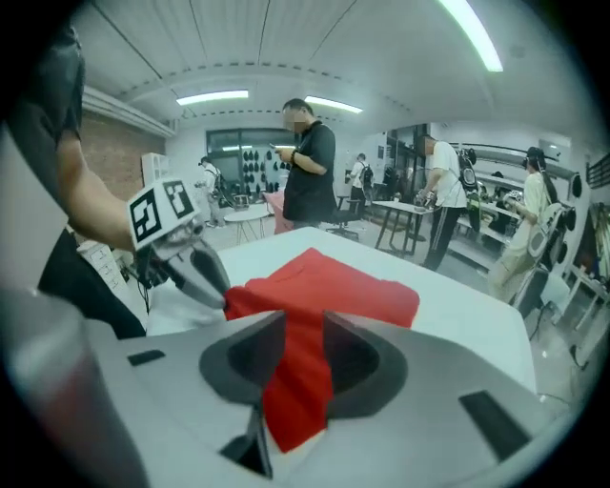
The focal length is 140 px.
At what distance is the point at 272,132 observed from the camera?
3555 mm

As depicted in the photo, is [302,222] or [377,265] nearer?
[377,265]

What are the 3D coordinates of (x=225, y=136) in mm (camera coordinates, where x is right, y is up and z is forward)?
(-2170, 2943, 3201)

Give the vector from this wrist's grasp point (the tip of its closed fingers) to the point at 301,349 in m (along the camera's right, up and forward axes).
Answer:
(0.005, -0.089, 0.058)

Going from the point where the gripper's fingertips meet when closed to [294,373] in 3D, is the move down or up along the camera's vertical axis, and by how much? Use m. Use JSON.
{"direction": "down", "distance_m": 0.109}

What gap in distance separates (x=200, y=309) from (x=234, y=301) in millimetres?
116

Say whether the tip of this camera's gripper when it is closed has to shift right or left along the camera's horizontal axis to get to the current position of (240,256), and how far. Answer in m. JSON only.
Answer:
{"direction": "left", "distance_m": 0.184}

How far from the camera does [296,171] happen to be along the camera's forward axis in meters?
0.917

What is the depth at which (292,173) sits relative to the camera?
0.957 m

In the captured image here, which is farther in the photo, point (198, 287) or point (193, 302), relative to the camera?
point (193, 302)

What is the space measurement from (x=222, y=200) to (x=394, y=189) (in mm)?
6122

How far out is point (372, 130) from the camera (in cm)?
353.1

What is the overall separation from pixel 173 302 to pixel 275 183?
173.08 inches

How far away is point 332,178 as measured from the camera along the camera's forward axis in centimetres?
96.5

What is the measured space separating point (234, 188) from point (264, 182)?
34.94 inches

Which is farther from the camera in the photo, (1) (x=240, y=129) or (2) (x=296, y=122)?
(1) (x=240, y=129)

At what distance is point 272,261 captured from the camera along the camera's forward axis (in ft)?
1.305

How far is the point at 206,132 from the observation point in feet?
9.448

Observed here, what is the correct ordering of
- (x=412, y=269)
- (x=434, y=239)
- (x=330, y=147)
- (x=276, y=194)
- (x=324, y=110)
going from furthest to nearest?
(x=324, y=110)
(x=276, y=194)
(x=434, y=239)
(x=330, y=147)
(x=412, y=269)

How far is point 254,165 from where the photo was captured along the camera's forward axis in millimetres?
3779

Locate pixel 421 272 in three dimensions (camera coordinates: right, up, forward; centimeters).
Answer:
(33.0, -8.4, 32.9)

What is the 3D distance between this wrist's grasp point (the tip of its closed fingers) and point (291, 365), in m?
0.111

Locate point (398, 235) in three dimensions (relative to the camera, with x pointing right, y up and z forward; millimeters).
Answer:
(2045, 129, 2742)

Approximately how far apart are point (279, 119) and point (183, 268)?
462.3 centimetres

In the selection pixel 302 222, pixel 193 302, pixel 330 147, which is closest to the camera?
pixel 193 302

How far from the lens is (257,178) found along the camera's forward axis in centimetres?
394.8

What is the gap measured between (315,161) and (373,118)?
12.855 ft
